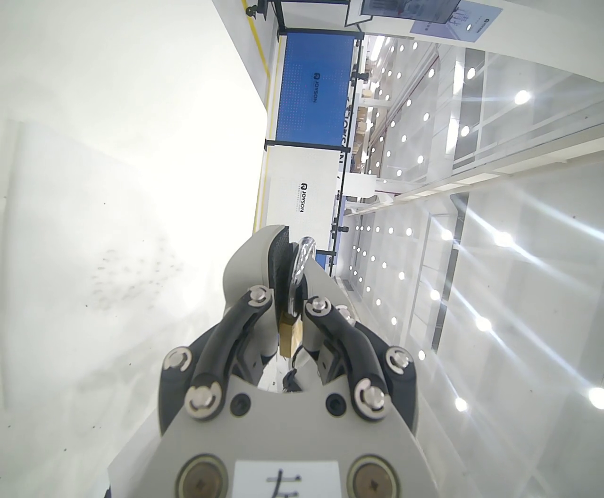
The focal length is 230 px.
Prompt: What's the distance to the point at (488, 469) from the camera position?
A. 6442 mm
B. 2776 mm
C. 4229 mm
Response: C

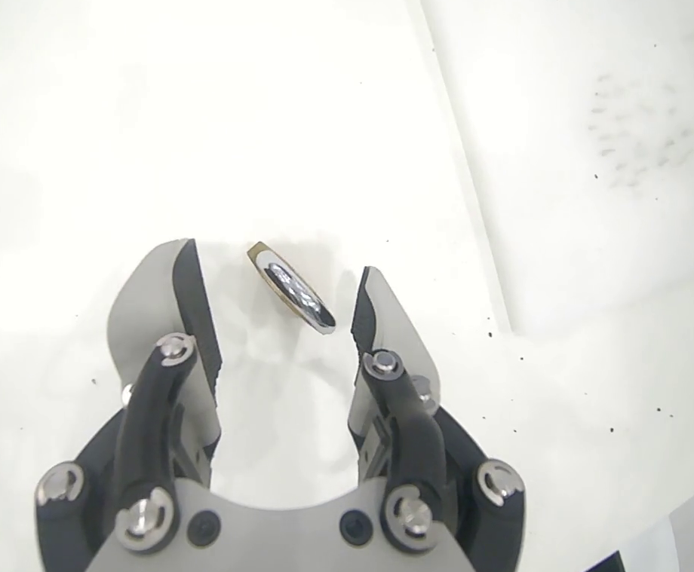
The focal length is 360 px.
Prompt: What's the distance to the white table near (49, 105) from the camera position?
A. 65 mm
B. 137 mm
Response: B

